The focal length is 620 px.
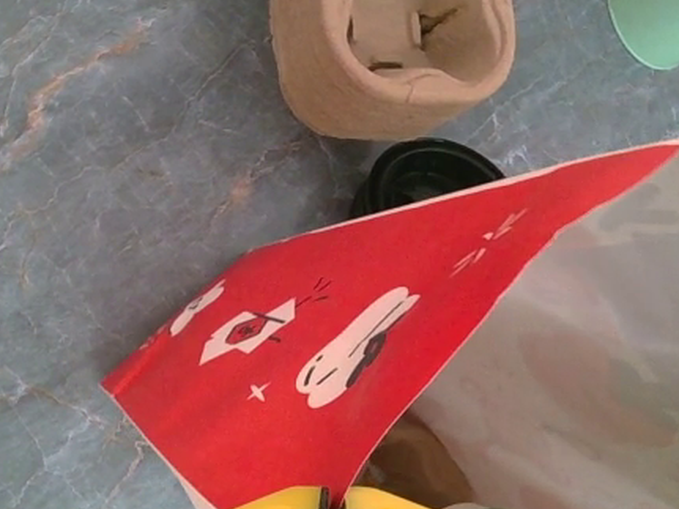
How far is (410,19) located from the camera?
0.34 m

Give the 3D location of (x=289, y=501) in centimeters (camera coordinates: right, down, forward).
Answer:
(-0.7, 3.3, 8.1)

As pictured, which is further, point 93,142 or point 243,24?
point 243,24

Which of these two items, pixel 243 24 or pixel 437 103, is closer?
pixel 437 103

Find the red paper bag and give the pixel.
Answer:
[331,355]

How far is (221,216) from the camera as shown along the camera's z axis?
0.35 metres

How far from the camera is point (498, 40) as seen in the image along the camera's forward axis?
31.3 cm

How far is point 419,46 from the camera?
34.1cm

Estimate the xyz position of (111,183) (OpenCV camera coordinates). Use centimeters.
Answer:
(-12.2, -3.8, 33.0)

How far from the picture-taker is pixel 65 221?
31.8cm

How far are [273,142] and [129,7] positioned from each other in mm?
107

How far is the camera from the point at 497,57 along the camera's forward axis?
1.021 feet

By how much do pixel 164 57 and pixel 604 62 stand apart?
34.3 cm

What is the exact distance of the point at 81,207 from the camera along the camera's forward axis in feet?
1.06

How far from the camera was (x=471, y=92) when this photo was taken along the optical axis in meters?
0.30

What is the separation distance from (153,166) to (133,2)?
9.2 centimetres

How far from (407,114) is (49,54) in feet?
0.62

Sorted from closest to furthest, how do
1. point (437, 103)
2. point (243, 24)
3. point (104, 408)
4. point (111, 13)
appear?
point (437, 103)
point (104, 408)
point (111, 13)
point (243, 24)
